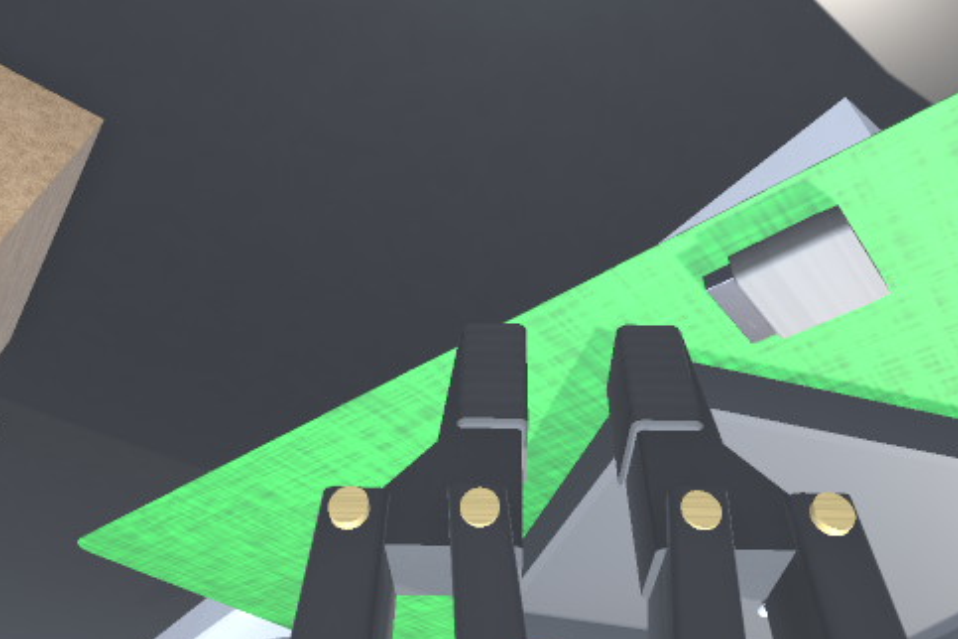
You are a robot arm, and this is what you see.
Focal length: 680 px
Where's the plug @ [796, 278] relative to the claw, left or right?
[A] right [B] left

[A] right

Estimate the distance from the fingertips to the surface at [830, 489].
[A] 45.5 cm [B] 22.6 cm

[B] 22.6 cm

By how much, and which way, is the tray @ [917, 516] off to the side of the gripper?
[A] left 16.7 cm [B] right 16.7 cm

[B] right 16.7 cm

Is the surface at [546, 638] less than 20 cm from where the fingers end?
[A] Yes [B] No

[B] No

How far off is the tray from whoever took this picture?
[A] 148.6 cm [B] 86.4 cm [C] 50.2 cm [D] 29.2 cm

[D] 29.2 cm

